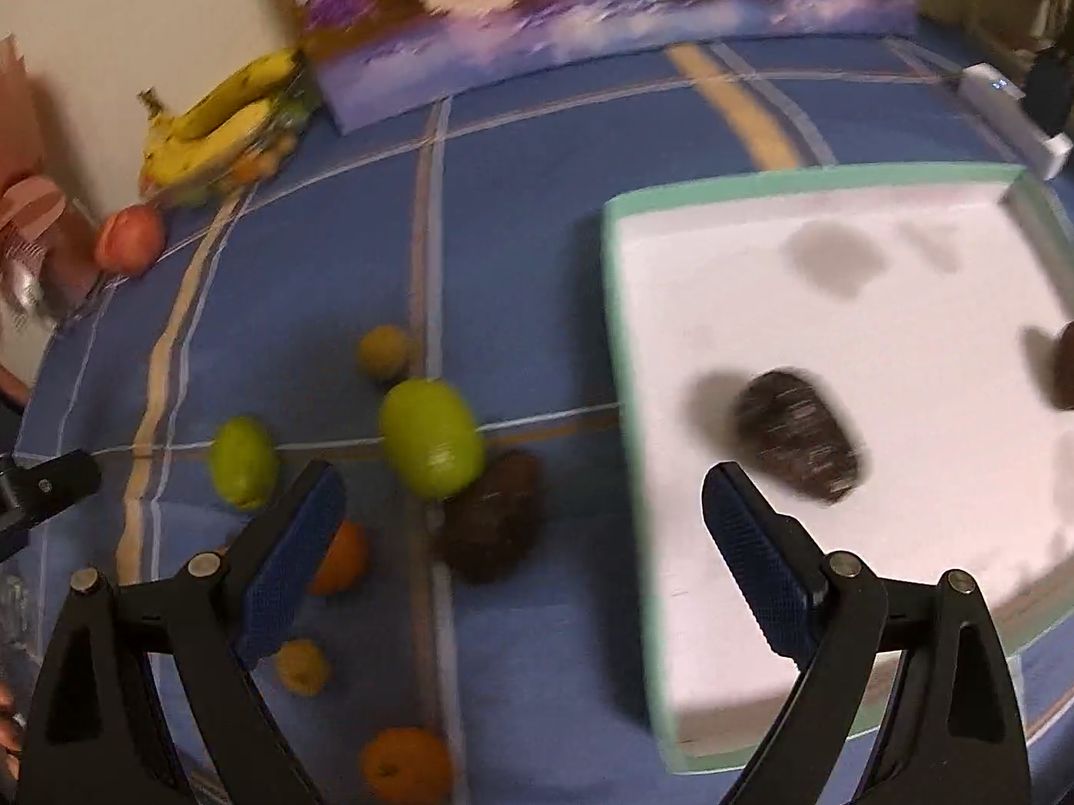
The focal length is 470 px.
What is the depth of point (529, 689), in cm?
13.8
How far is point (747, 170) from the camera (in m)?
0.229
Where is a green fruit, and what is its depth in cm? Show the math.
Position in the image: (435, 448)
Opposite edges: (402, 382), (457, 492)
Span in pixels = sqrt((457 - 402)^2 + (492 - 382)^2) = 123 px
Physical span ≈ 4.8 cm
Distance from the camera = focal length * physical span / span in pixels = 470 * 4.8 / 123 = 18.3 cm
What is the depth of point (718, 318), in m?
0.195
